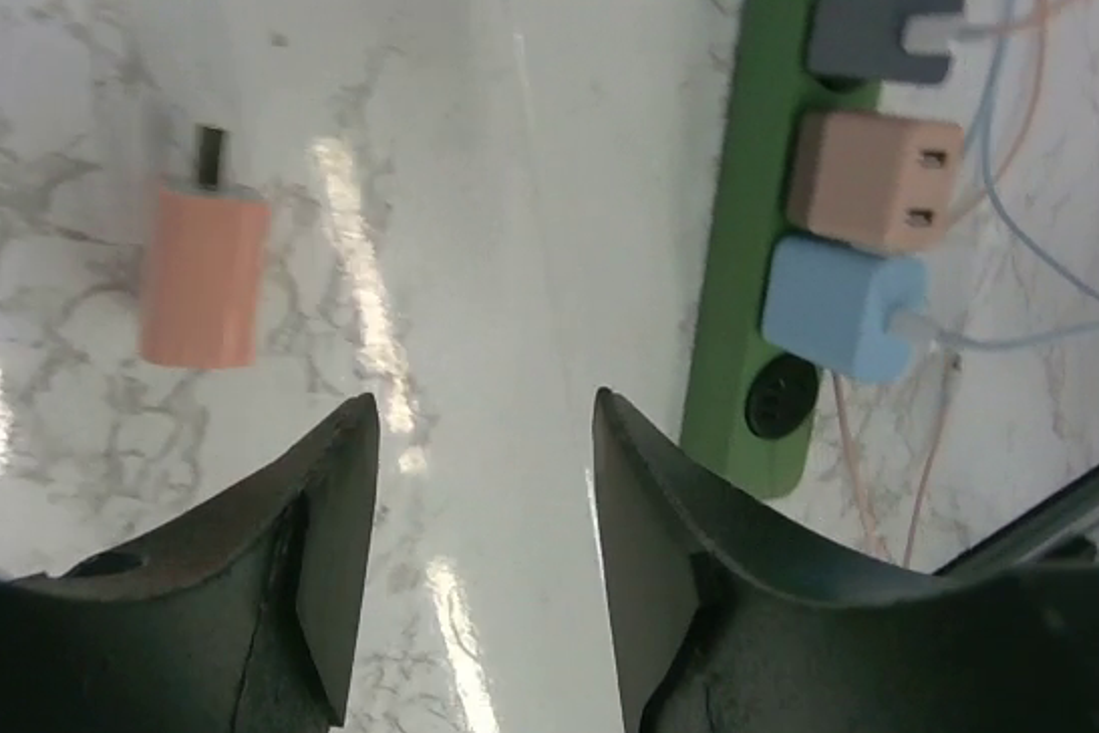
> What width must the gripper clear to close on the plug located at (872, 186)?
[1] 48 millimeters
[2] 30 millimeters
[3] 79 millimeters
1
